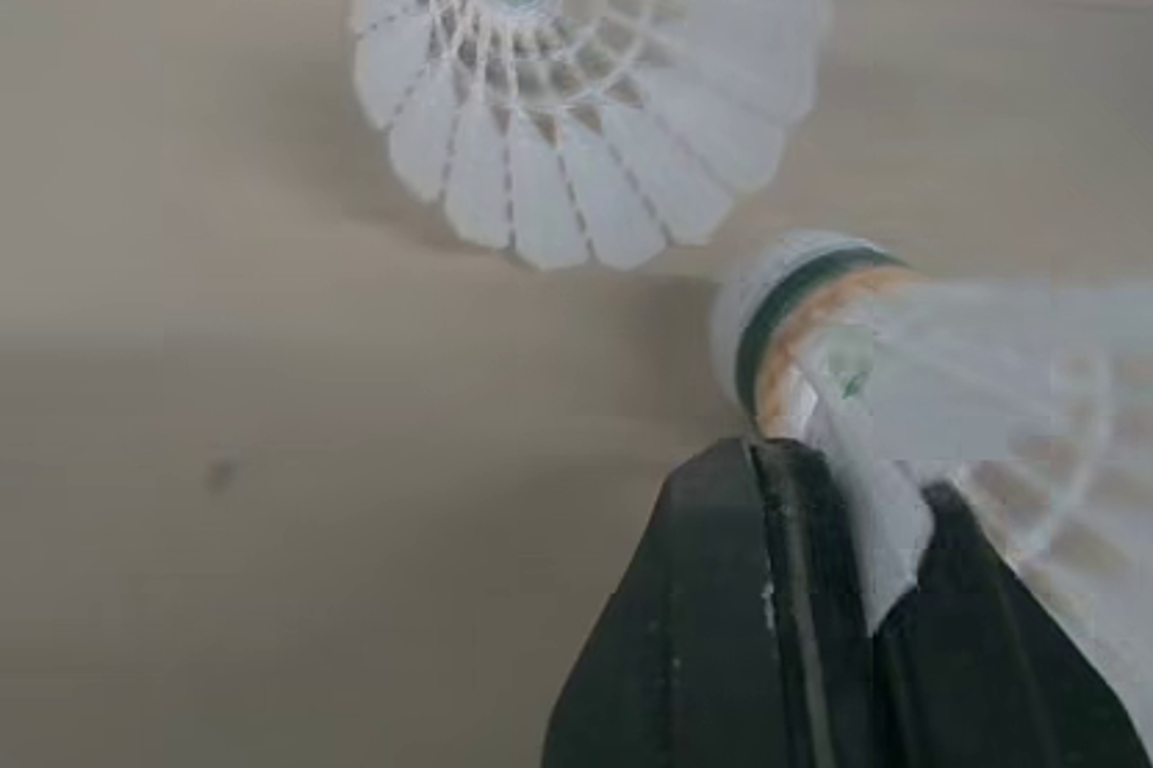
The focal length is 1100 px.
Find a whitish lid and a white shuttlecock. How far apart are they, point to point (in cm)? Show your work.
Whitish lid: pixel (755, 300), depth: about 13.4 cm
White shuttlecock: pixel (594, 9), depth: about 17.0 cm
Difference in the image plane: about 5.3 cm
Depth difference = 17.0 - 13.4 = 3.6 cm
Straight-line distance = sqrt(difference in the image plane^2 + depth difference^2) = sqrt(5.3^2 + 3.6^2) = 6.4 cm
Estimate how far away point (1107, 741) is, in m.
0.062
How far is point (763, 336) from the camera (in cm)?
12.6
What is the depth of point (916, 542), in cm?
7.2
